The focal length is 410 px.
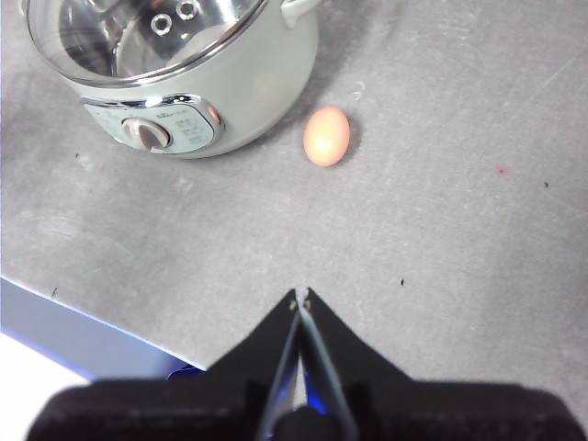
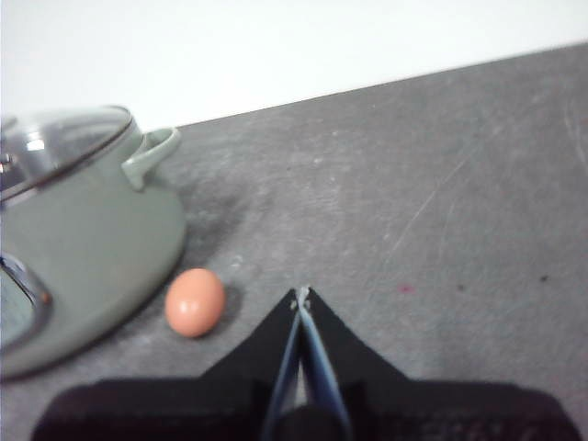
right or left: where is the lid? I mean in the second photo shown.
left
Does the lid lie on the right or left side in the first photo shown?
left
